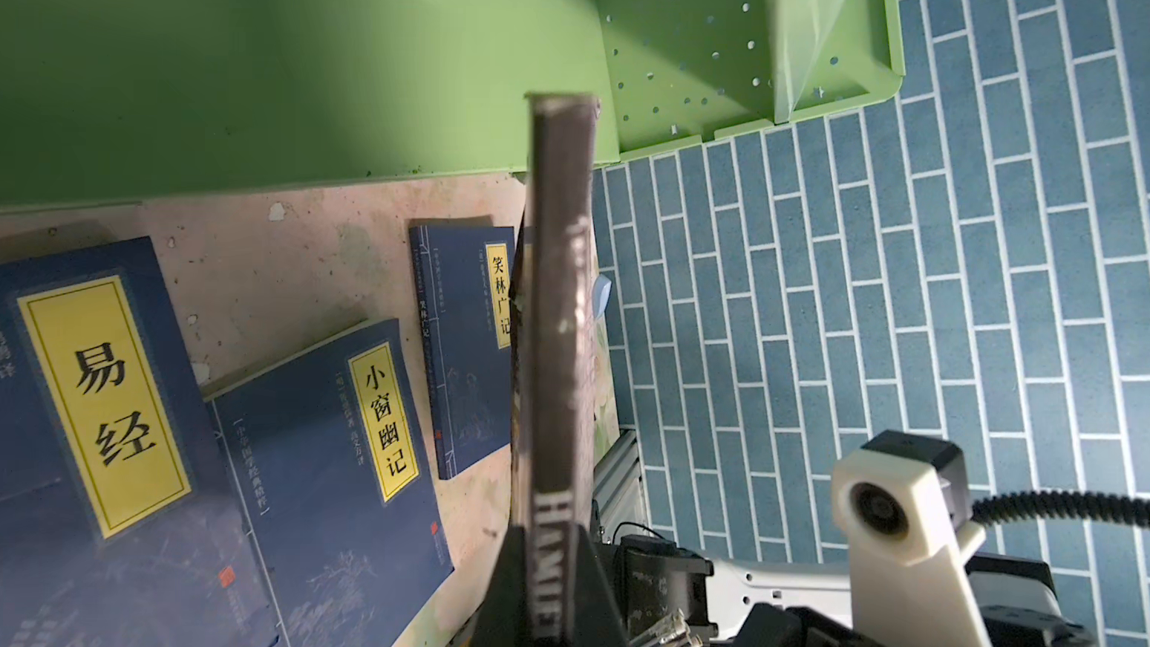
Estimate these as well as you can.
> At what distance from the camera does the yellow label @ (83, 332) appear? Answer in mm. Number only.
193
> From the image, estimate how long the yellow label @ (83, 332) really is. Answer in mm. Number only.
91
